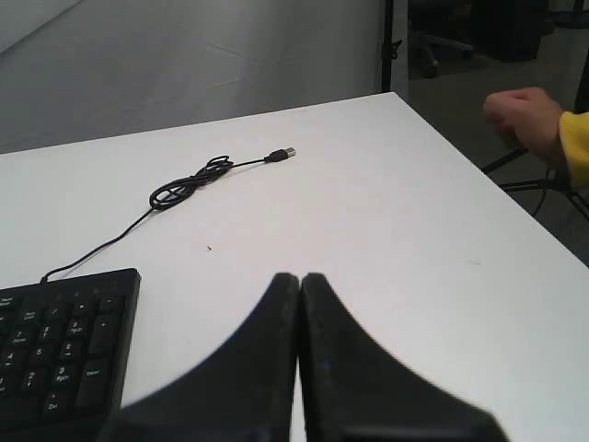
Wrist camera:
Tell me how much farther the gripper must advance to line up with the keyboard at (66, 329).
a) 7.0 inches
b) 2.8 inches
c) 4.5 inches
a
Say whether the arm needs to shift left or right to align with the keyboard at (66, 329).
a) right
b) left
b
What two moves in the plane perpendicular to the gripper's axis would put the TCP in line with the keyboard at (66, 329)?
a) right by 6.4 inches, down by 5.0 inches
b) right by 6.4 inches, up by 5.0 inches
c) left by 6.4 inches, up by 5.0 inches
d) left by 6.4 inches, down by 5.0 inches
d
